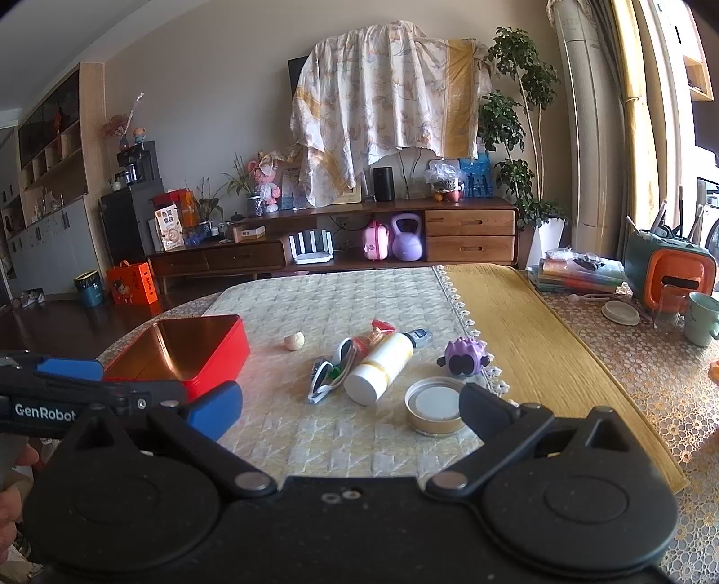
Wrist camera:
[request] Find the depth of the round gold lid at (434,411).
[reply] 1.1 ft
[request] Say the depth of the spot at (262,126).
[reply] 6.4 ft
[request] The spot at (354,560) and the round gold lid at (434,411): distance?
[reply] 1.1 ft
